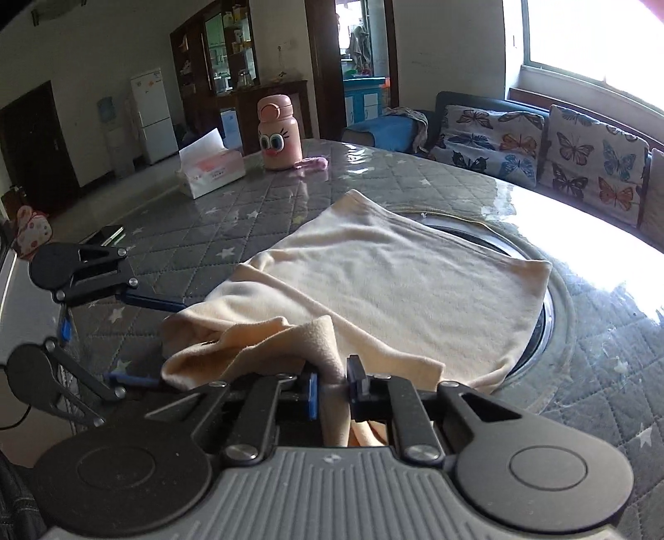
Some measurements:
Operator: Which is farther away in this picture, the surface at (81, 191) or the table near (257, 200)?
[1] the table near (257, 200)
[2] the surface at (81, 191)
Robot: 2
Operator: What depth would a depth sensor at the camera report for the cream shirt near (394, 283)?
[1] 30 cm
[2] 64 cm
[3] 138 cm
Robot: 1
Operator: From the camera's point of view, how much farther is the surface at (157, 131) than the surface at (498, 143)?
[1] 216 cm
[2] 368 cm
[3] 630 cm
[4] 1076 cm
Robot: 1
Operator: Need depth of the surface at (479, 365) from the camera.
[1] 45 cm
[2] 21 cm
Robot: 2
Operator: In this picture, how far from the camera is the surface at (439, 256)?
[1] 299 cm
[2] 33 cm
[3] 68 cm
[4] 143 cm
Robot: 2
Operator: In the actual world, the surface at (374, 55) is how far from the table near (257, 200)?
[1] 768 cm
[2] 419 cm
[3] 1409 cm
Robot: 2
